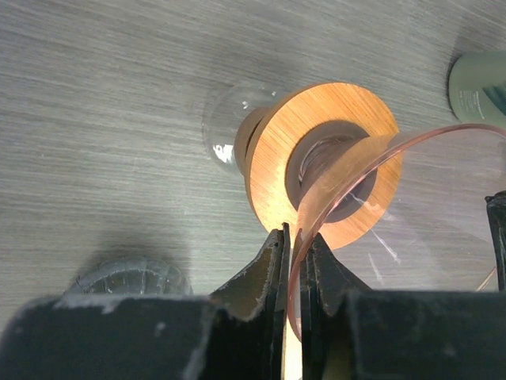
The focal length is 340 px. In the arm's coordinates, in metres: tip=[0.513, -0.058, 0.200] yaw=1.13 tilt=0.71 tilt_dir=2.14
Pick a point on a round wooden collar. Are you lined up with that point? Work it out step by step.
Round wooden collar: at (329, 102)
Going straight down, the gripper lands at: (268, 209)
Offset right in the image ~ 0.033 m
Offset up in the image ~ 0.053 m
Image right, in the arm's axes = (cos(yaw), sin(yaw)) = (cos(1.13), sin(1.13)) = (0.427, 0.904)
Image up, in the arm's axes = (-sin(yaw), cos(yaw)) = (-0.904, 0.427)
Move = offset right * image right + offset up * image up = 0.033 * (0.427, 0.904) + 0.053 * (-0.904, 0.427) = (-0.034, 0.052) m
New position = tip + move = (0.513, -0.058) + (-0.034, 0.052) = (0.479, -0.006) m
Length of the move = sqrt((-0.034)**2 + 0.052**2) = 0.062 m
Lined up (within 0.02 m)? 0.062 >= 0.02, so no
